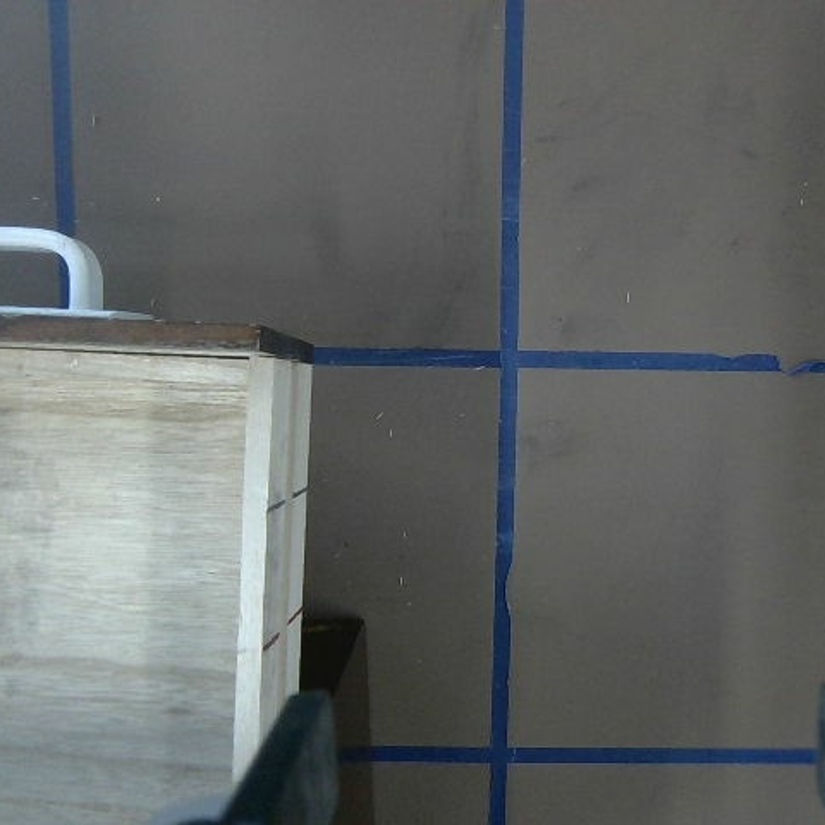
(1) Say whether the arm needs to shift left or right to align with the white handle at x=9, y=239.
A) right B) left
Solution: B
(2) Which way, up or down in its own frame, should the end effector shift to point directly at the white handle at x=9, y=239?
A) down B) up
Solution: B
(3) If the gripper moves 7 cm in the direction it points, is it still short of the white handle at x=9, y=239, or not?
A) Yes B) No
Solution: A
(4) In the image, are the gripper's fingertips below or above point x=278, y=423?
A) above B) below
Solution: B
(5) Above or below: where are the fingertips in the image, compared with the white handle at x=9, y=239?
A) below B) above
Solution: A
